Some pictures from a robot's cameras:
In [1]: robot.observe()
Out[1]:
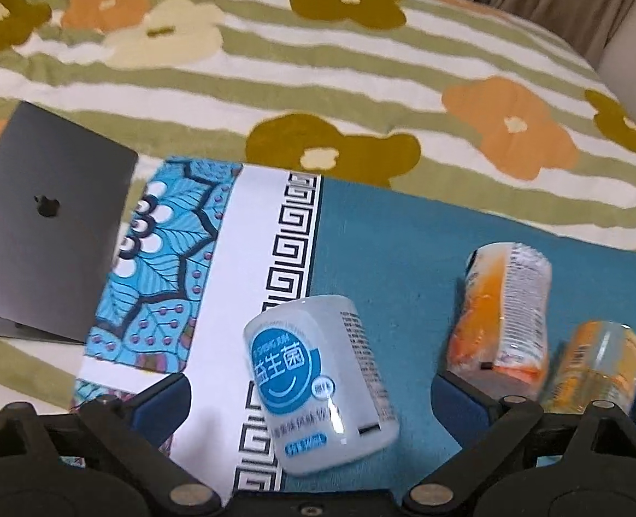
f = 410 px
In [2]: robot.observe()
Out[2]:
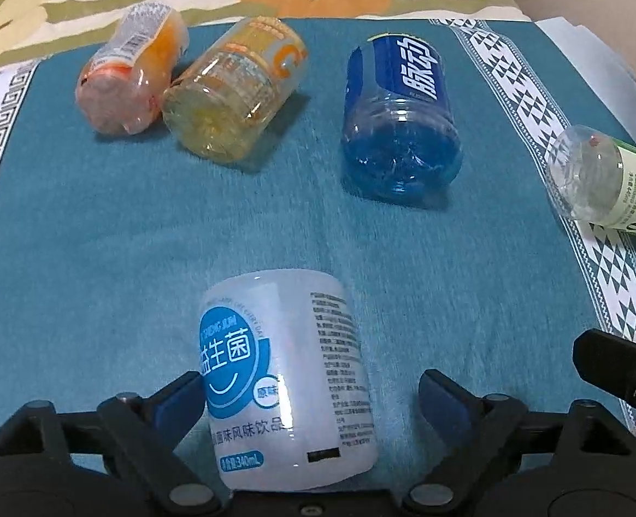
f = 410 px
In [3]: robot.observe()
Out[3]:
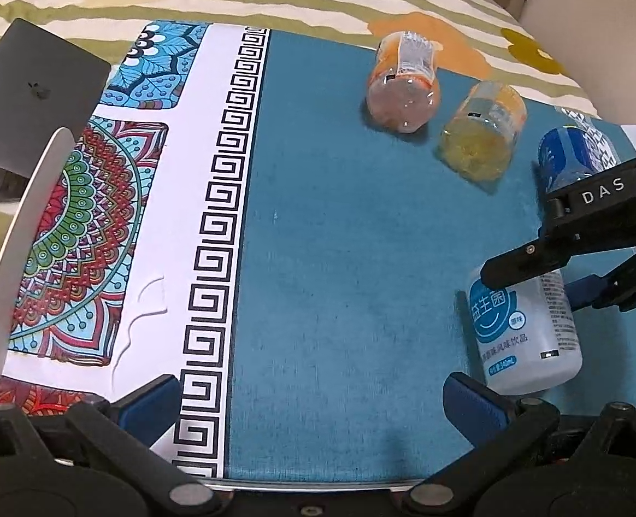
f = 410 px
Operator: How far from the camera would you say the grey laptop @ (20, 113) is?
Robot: 41.0 cm
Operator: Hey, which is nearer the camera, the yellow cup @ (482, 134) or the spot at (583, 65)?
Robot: the yellow cup @ (482, 134)
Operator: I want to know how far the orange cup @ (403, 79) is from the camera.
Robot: 28.1 cm
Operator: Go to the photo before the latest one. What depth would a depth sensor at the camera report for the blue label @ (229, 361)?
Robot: 13.0 cm
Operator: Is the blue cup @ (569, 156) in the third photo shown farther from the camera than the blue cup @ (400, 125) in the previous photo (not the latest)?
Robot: yes
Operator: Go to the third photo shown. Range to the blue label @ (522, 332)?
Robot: 19.7 cm
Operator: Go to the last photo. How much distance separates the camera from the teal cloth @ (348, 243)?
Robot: 26.0 cm
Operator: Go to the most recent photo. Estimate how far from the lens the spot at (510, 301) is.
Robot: 20.7 cm
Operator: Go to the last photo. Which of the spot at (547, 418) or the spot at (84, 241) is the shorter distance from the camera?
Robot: the spot at (547, 418)
